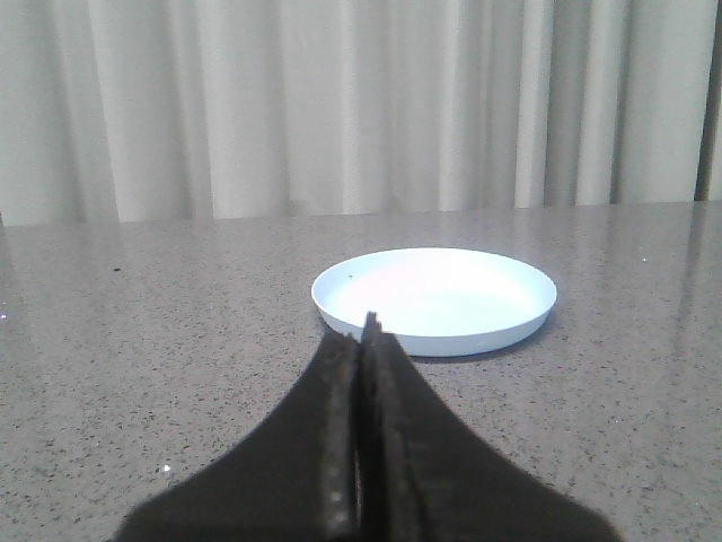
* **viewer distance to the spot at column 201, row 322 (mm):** 424
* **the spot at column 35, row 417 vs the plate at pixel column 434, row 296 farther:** plate at pixel column 434, row 296
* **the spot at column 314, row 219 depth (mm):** 740
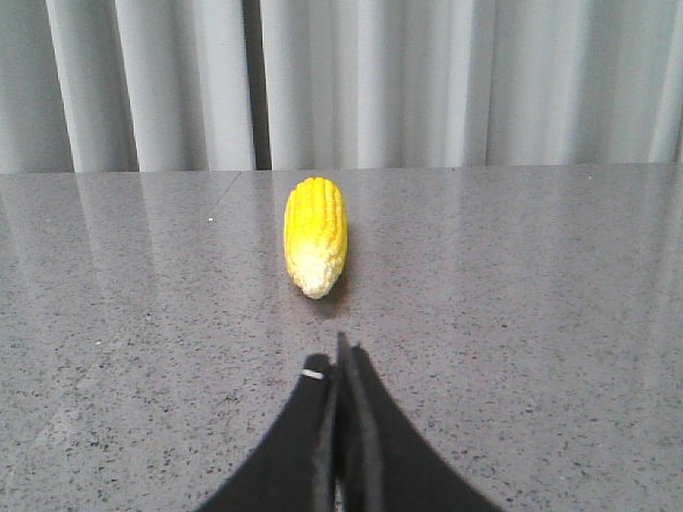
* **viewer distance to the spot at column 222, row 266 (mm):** 444
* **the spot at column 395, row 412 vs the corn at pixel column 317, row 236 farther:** corn at pixel column 317, row 236
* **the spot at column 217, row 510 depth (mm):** 66
